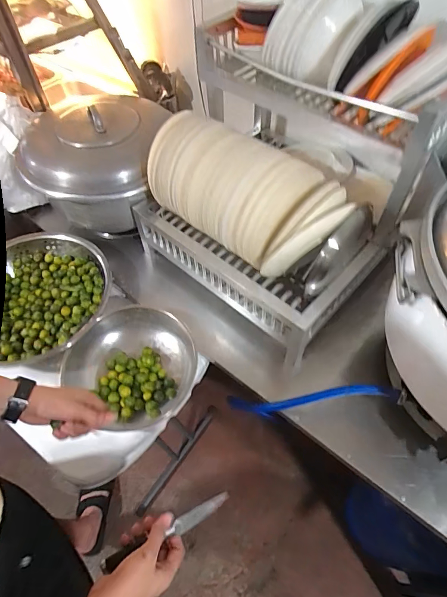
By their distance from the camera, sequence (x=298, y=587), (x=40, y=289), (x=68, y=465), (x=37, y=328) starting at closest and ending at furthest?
1. (x=68, y=465)
2. (x=37, y=328)
3. (x=40, y=289)
4. (x=298, y=587)

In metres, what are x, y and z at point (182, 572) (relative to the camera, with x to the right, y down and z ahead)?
(-0.134, 0.894, 1.196)

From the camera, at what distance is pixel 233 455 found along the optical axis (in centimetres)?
136.7

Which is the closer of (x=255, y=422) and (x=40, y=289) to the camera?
(x=40, y=289)

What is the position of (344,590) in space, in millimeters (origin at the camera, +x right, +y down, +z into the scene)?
(378, 907, 1139)

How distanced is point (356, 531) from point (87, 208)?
1.271m

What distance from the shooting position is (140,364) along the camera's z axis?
0.847 meters

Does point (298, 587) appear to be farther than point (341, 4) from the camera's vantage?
Yes

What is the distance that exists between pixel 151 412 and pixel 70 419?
254 millimetres

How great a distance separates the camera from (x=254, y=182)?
69.0cm

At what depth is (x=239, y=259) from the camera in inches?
31.84

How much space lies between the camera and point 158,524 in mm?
495

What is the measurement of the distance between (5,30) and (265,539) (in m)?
1.709

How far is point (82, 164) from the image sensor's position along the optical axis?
2.862 ft

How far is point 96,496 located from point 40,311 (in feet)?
2.345

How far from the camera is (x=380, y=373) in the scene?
3.039ft

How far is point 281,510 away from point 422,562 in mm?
494

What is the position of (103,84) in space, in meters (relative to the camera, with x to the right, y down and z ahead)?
(-0.505, -0.899, 1.537)

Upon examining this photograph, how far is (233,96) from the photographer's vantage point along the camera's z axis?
2.693 ft

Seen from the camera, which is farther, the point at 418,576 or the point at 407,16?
the point at 418,576

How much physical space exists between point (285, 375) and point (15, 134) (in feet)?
3.245

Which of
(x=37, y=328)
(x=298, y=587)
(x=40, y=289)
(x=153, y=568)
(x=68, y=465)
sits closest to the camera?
(x=153, y=568)

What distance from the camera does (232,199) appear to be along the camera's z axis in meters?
0.714
